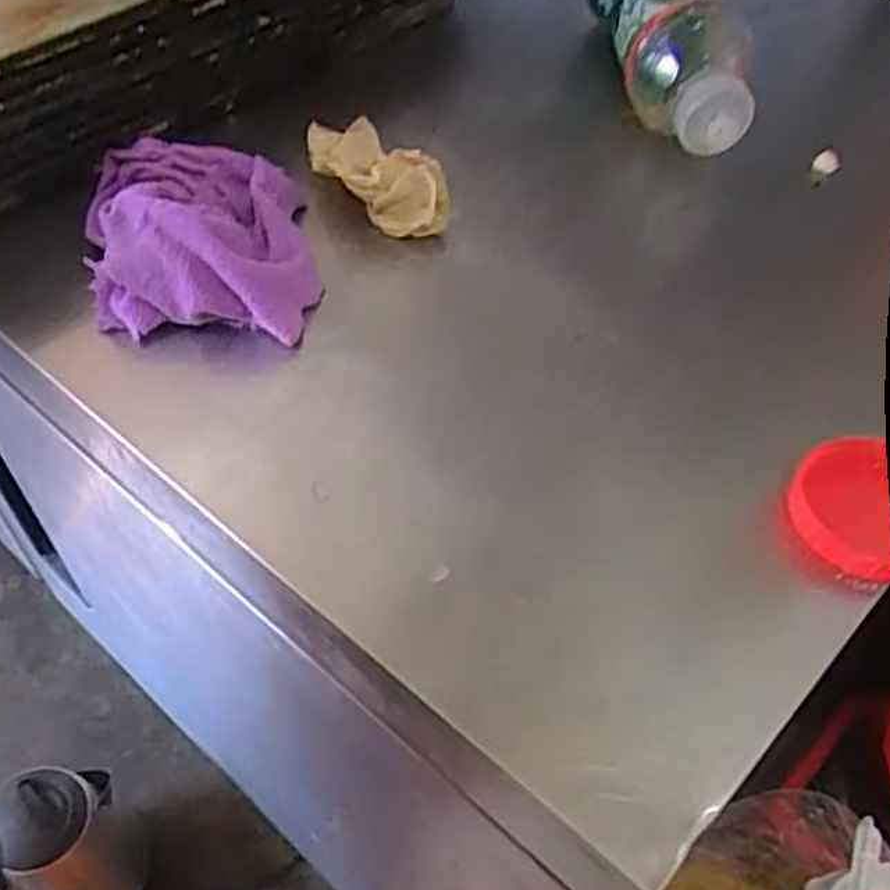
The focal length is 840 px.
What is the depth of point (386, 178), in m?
0.47
